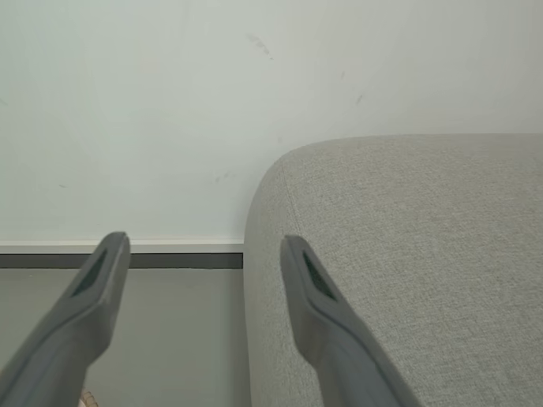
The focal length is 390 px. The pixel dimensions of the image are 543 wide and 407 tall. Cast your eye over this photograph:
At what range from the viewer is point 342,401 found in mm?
70

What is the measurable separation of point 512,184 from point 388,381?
352mm

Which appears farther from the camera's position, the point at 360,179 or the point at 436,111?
the point at 436,111

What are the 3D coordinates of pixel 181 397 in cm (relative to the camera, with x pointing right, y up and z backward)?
(-12.6, -26.9, -53.1)

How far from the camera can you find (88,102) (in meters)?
0.554

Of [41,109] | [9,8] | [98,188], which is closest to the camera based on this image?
[9,8]

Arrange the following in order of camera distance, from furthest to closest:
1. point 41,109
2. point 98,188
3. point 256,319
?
1. point 98,188
2. point 41,109
3. point 256,319

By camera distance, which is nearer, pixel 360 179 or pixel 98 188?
pixel 360 179

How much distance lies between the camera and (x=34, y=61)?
1.678ft

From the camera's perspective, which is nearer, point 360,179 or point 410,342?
point 410,342

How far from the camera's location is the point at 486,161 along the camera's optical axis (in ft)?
1.333

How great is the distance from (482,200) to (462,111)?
339 millimetres

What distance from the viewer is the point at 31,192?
24.81 inches

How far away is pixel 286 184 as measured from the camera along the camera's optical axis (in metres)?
0.425

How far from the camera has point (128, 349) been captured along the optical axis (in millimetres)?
587

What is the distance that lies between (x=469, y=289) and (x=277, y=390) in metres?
0.144

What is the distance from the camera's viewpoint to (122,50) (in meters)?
0.520

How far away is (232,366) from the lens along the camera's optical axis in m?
0.578

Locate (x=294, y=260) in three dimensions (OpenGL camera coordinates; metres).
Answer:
(0.005, -0.014, -0.098)

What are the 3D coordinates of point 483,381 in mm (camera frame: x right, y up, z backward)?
(108, -92, -219)

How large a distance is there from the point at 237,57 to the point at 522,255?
41.6cm

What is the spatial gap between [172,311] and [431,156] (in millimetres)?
468

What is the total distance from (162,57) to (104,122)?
14.1 centimetres
